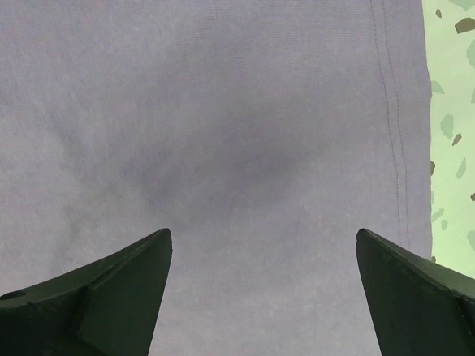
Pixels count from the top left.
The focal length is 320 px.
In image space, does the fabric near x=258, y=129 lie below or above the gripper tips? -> above
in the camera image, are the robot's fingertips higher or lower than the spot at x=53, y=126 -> lower
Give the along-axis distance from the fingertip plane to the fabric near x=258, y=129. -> about 67 millimetres
